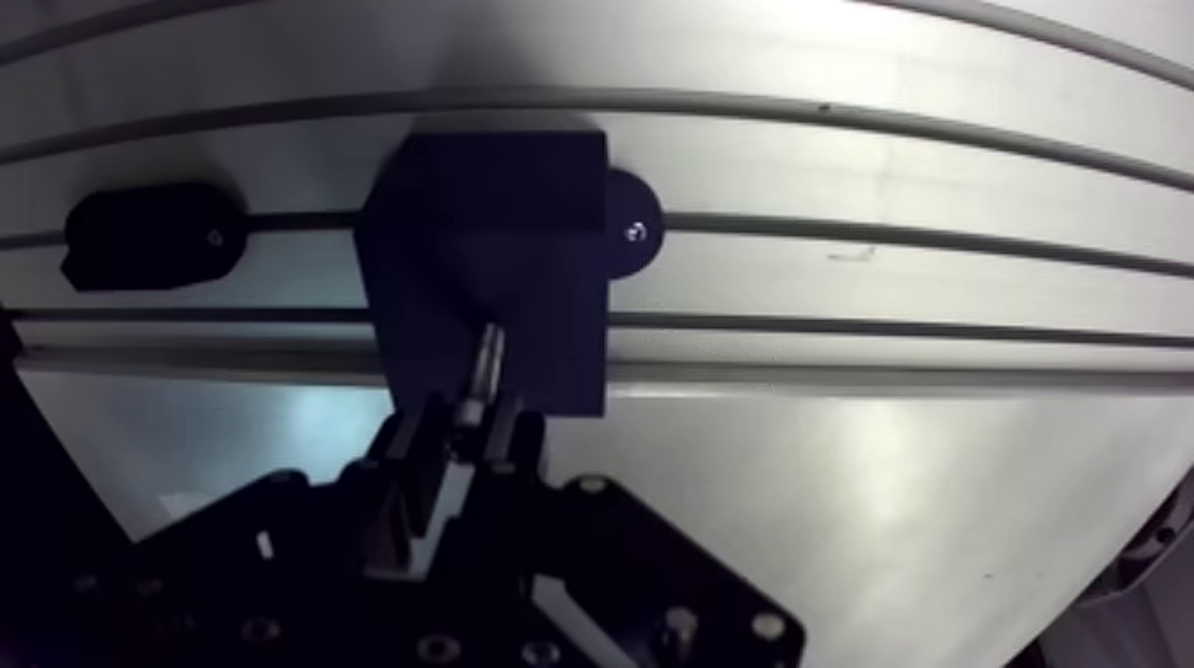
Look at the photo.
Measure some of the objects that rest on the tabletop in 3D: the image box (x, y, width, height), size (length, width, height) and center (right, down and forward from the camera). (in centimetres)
black plastic part: [62, 183, 187, 108], [10.1, 4.1, 1.7], [-19.8, -4.3, 25.0] cm

